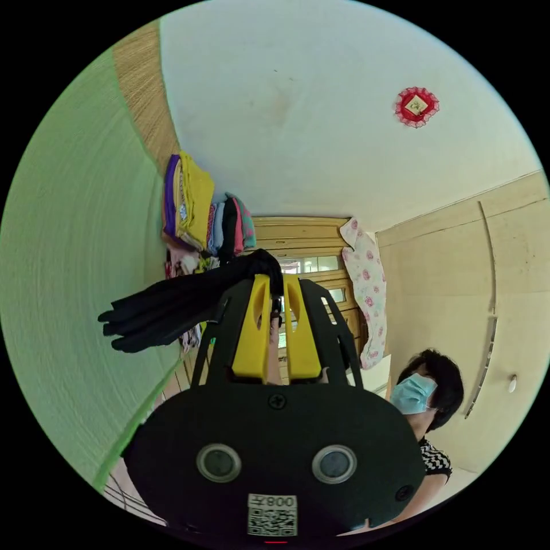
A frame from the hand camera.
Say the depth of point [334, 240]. About 6.7 feet.
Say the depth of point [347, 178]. About 4.0 feet.
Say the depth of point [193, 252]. About 2.9 feet.
